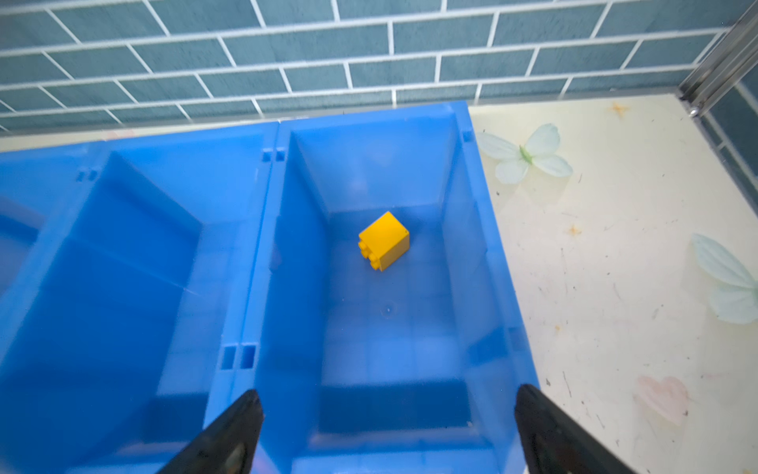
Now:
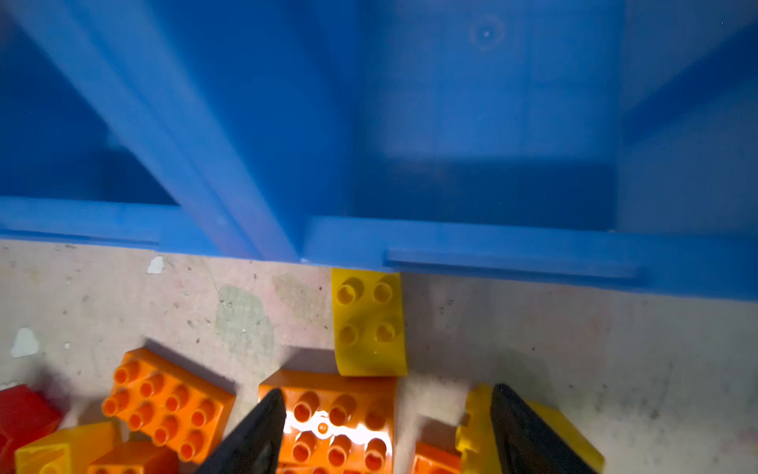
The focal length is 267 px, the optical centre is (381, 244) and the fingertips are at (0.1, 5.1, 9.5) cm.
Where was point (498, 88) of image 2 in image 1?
[397, 338]
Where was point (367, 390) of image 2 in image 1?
out of view
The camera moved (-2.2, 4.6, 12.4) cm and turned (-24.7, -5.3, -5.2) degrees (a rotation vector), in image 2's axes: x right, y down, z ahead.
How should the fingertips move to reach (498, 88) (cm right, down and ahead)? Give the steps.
Same point in image 1: (397, 338)
Lens distortion: small, but non-square pixels can throw off triangulation
Depth ≈ 13.2 cm
Right of the camera ≈ 5.8 cm
Down from the camera ≈ -7.2 cm
From the fingertips = (right, down, depth) - fingertips = (5.8, -7.2, 13.2) - (0.1, 5.1, 9.5) = (5.7, -12.3, 3.7) cm
Would closing now pinch that exact spot? no
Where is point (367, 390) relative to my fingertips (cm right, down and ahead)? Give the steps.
Same point in image 1: out of view, so can't triangulate
Depth ≈ 12.4 cm
Right of the camera ≈ -0.6 cm
Down from the camera ≈ 6.3 cm
From the fingertips = (right, down, depth) - fingertips = (-0.6, 6.3, 12.4) - (0.1, 5.1, 9.5) = (-0.7, 1.2, 2.9) cm
Would closing now pinch that exact spot? no
